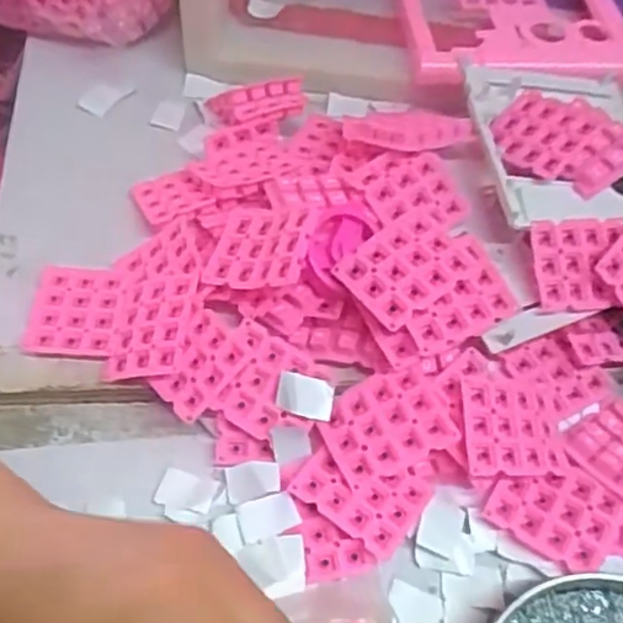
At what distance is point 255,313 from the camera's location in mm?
387

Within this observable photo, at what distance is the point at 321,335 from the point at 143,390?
0.337 ft

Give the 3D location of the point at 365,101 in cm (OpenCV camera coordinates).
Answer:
(3.8, -15.2, 53.2)

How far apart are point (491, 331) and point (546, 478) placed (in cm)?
8.1

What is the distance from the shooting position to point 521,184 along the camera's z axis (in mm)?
419

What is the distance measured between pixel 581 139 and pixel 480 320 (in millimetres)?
138

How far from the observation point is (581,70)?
51.2 centimetres

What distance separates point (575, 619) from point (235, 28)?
456mm

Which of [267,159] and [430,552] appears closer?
[430,552]

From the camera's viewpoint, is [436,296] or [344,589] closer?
[344,589]

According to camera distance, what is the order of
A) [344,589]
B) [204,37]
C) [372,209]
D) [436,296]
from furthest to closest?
1. [204,37]
2. [372,209]
3. [436,296]
4. [344,589]

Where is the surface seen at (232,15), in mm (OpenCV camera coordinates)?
(-60, -222, 550)

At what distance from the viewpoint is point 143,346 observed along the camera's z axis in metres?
0.37

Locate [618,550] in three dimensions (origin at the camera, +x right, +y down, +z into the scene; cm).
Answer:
(15.5, 12.1, 35.6)

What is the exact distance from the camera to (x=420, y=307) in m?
0.36

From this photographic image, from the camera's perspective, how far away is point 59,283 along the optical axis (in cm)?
40.4

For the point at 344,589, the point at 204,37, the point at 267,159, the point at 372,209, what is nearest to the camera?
the point at 344,589

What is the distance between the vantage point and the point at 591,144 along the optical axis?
0.43m

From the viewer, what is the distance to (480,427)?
14.07 inches

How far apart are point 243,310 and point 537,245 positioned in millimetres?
167

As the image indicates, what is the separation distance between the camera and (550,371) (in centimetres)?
39.8

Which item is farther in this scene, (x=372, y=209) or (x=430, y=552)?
(x=372, y=209)

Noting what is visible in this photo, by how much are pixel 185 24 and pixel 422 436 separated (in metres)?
0.37
